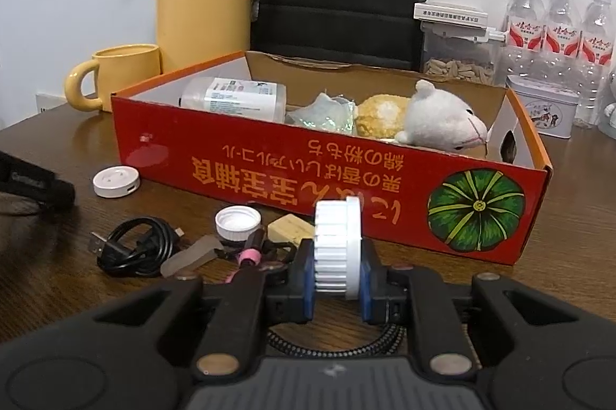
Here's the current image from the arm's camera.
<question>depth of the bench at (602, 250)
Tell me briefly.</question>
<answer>Close to 24.9 cm.</answer>
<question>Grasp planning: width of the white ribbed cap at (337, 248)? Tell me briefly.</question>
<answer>Around 1.5 cm, I'd say.</answer>
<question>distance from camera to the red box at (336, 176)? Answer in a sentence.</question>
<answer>The depth is 24.6 cm.</answer>
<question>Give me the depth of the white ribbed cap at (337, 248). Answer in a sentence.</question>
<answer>It's roughly 12.2 cm from the lens.</answer>
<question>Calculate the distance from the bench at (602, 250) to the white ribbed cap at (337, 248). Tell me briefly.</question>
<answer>About 24.6 cm apart.</answer>
